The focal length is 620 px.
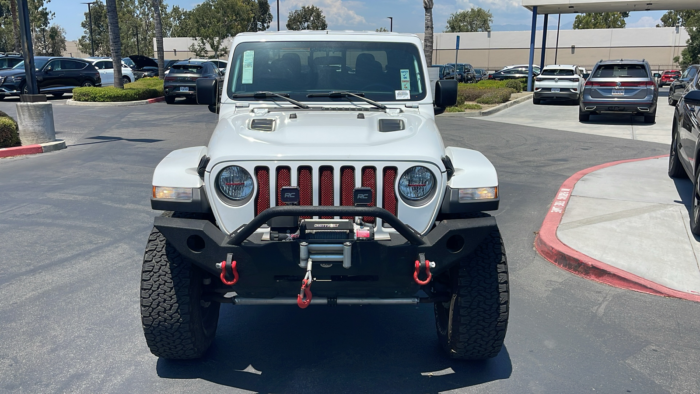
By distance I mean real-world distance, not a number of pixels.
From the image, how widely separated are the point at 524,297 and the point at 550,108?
17.9 meters

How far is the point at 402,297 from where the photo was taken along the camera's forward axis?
141 inches

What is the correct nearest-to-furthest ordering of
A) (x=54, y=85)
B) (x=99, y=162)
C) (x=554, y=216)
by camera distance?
1. (x=554, y=216)
2. (x=99, y=162)
3. (x=54, y=85)

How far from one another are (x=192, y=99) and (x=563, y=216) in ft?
63.2

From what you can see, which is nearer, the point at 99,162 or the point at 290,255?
the point at 290,255

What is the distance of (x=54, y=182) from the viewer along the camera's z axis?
30.0ft

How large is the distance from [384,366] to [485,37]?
66.5 m

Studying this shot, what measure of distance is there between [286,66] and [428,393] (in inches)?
104

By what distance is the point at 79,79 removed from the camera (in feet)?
80.9

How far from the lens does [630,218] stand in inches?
271

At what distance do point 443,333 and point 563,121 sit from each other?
14.9 metres

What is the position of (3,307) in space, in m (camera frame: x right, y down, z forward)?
(-2.64, 0.84, 4.72)

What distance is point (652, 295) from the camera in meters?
5.04

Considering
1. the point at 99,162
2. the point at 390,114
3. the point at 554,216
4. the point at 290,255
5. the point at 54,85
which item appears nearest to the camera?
the point at 290,255

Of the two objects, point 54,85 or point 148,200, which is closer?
point 148,200

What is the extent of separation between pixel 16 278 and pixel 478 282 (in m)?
4.01

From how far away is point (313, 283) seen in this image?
3.40m

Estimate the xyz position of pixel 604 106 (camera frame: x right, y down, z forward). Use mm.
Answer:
(6725, -2384, 16344)

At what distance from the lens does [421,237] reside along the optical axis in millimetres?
3311

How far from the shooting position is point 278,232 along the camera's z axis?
325 centimetres

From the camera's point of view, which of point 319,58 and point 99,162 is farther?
point 99,162

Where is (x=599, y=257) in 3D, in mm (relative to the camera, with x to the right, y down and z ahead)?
(2273, 552, 5641)

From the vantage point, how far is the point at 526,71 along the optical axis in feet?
124
